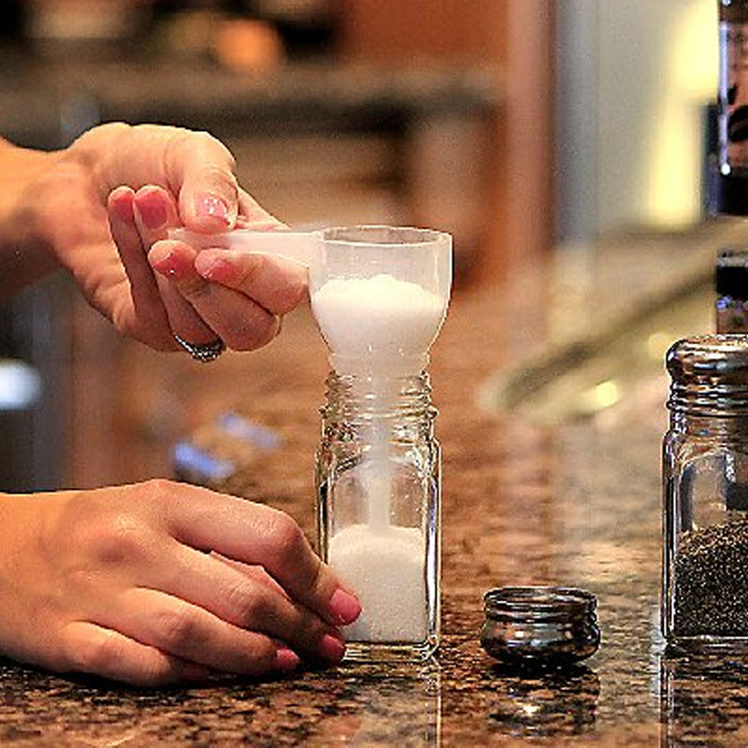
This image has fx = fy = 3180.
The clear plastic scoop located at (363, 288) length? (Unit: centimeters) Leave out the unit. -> 9
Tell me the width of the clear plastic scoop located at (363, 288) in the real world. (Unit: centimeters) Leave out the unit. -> 5
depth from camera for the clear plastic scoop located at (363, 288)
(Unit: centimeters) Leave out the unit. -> 104
